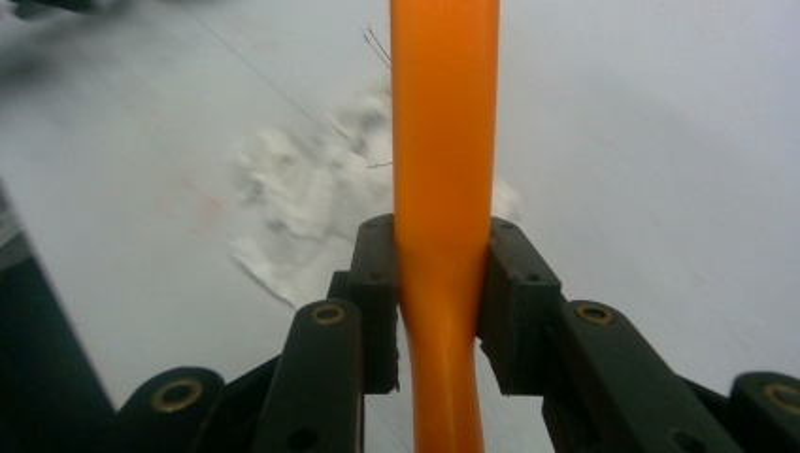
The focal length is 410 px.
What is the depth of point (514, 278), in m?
0.077
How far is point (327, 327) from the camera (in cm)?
6.8
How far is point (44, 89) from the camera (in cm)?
34.2
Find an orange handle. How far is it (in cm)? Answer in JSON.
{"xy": [442, 29], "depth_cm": 8.0}
